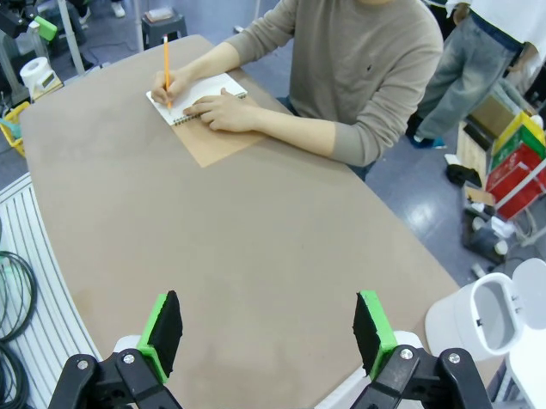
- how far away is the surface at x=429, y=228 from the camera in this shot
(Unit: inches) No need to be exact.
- 68 inches.
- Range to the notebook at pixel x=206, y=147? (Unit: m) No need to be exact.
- 0.63 meters.
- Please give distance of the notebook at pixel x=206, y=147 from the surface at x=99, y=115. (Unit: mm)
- 293 millimeters.
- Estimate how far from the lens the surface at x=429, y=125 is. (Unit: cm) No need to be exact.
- 191 centimeters.
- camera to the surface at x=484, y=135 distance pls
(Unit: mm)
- 2269 millimeters.
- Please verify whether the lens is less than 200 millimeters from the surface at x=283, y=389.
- Nope.
